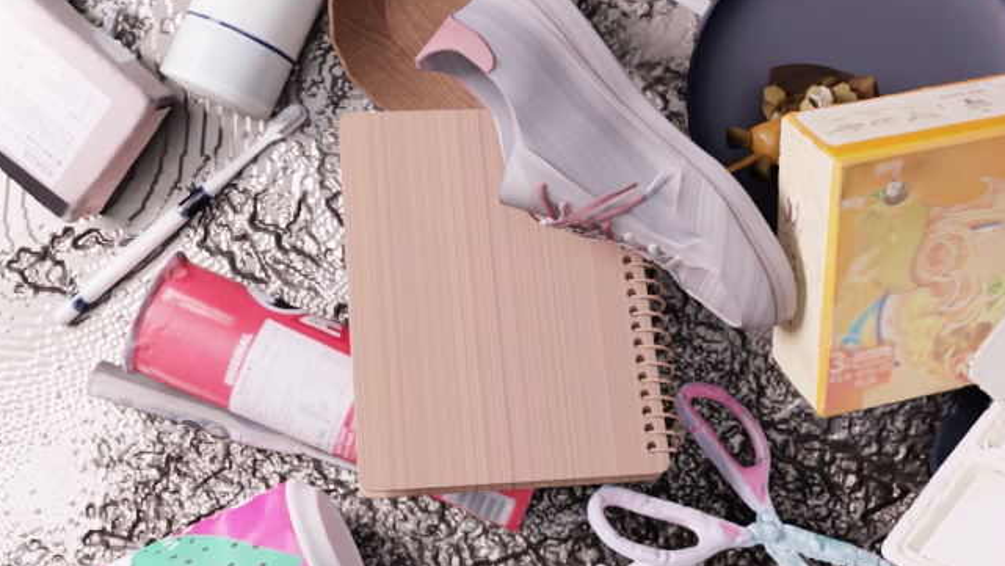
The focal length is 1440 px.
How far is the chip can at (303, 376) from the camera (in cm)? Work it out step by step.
Edges: (134, 321), (534, 492)
Physical size parallel to the image plane ≈ 23.6 cm
Apparent size = √((534 − 134)² + (492 − 321)²) = 435 px
Depth = focal length × physical size ÷ apparent size = 1440 × 23.6 ÷ 435 = 78.1 cm
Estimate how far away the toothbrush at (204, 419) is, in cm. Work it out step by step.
Edges: (87, 377), (353, 465)
Physical size parallel to the image plane ≈ 15.7 cm
Apparent size = √((353 − 87)² + (465 − 377)²) = 280 px
Depth = focal length × physical size ÷ apparent size = 1440 × 15.7 ÷ 280 = 80.7 cm
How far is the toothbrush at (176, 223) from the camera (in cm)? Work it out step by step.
Edges: (56, 323), (301, 106)
Physical size parallel to the image plane ≈ 18.6 cm
Apparent size = √((301 − 56)² + (323 − 106)²) = 327 px
Depth = focal length × physical size ÷ apparent size = 1440 × 18.6 ÷ 327 = 81.9 cm
